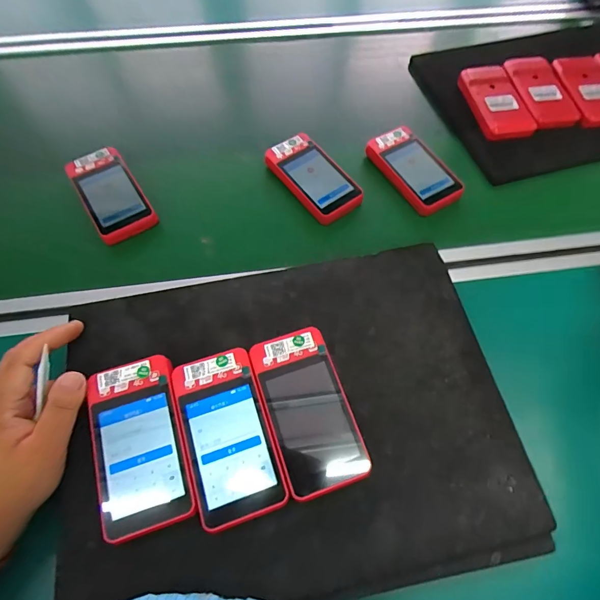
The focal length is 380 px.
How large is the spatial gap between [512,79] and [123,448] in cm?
63.1

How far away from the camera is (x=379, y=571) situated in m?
0.259

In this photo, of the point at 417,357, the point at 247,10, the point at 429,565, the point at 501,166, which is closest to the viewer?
the point at 429,565

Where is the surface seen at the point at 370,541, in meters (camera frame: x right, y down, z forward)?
(0.050, 0.170, 0.264)

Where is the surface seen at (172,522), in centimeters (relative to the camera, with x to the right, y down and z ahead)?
(-8.7, 15.2, 25.6)

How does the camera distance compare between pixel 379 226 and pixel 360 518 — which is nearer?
pixel 360 518

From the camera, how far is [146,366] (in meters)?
0.297

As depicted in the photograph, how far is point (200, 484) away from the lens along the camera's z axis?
0.264 metres

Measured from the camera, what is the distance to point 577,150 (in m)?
0.481

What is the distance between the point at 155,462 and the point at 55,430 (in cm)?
7.6

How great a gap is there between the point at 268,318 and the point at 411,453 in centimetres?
15.9

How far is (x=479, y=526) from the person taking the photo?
27.0cm

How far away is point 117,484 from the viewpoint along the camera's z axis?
26.3cm

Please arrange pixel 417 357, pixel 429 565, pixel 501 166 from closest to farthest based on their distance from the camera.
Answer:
pixel 429 565, pixel 417 357, pixel 501 166

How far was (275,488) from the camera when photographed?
0.265 m

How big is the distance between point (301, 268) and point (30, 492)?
0.272 metres

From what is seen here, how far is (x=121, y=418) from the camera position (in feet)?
0.929

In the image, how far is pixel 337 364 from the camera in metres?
0.320

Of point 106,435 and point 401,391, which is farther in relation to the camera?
point 401,391

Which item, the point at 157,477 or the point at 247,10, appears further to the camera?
the point at 247,10

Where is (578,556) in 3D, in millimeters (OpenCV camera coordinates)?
(237, 219, 320)

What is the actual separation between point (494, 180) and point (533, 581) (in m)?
0.412

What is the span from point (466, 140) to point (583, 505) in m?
0.416
